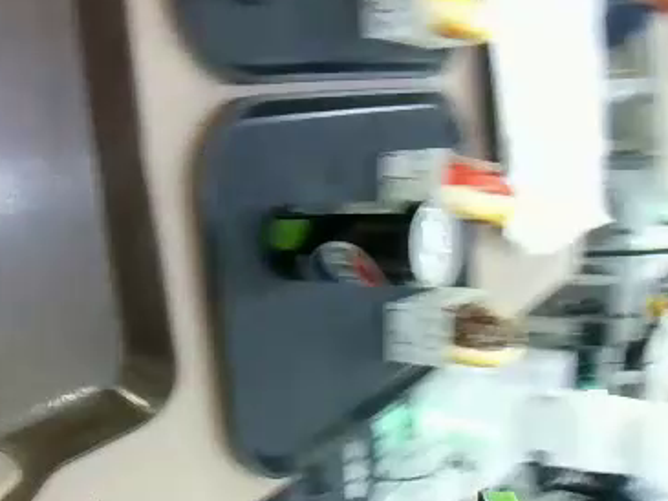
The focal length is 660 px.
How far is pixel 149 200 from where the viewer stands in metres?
0.335

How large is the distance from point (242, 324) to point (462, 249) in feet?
1.020

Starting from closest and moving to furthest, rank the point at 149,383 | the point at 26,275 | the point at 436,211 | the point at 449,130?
the point at 26,275, the point at 149,383, the point at 436,211, the point at 449,130

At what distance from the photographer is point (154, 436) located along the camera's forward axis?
1.212ft

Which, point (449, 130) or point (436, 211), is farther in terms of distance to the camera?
point (449, 130)

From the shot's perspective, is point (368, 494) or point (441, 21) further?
point (368, 494)

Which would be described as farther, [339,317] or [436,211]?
[339,317]

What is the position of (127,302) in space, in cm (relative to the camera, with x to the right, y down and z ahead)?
(-11.2, 2.8, 34.7)

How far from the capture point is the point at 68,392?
320 mm

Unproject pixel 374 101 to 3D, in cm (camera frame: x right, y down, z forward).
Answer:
(3.4, -12.3, 53.9)

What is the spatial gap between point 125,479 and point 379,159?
1.063 ft

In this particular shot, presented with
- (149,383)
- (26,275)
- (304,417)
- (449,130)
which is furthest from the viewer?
(449,130)

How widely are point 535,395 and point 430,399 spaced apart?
18.9 cm

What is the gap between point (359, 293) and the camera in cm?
53.3

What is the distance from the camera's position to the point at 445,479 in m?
1.007

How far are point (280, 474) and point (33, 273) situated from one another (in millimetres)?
237

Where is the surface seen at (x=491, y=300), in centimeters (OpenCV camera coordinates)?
(18.2, 5.6, 75.1)

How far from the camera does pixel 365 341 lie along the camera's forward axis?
0.543 metres

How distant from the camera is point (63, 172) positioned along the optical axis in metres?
0.315

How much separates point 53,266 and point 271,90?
199 mm

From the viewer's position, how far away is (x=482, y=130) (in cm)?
71.0

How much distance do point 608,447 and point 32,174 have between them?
2.980 ft

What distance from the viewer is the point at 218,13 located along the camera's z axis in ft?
1.304
